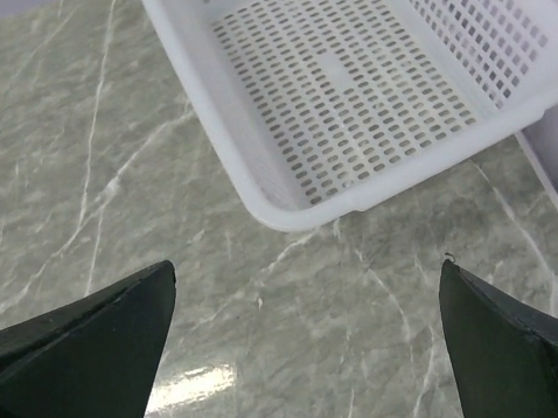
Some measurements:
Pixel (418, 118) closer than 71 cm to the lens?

yes

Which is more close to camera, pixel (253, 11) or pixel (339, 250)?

pixel (339, 250)

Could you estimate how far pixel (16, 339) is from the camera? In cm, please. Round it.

9

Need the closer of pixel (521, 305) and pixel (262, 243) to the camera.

pixel (521, 305)

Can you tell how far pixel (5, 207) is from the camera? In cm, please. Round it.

46

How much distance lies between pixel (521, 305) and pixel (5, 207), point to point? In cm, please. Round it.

48

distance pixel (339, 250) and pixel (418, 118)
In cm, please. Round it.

14

